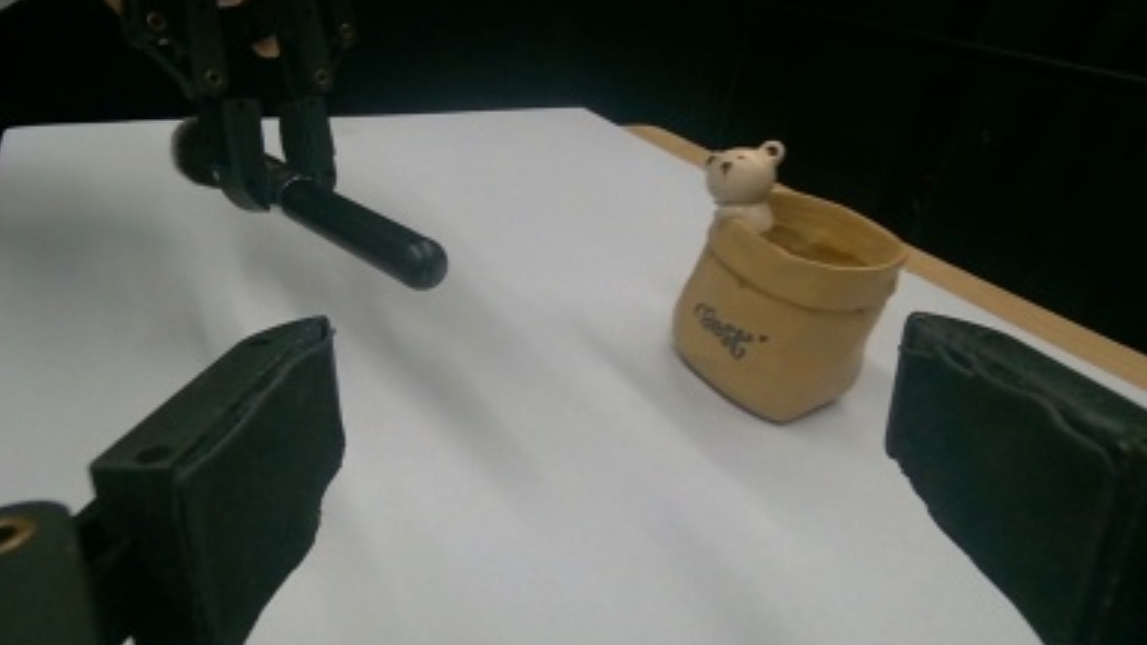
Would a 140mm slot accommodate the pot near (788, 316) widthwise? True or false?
true
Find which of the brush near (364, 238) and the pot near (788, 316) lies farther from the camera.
The pot lies farther out.
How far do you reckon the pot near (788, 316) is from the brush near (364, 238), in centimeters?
About 16.1cm apart.
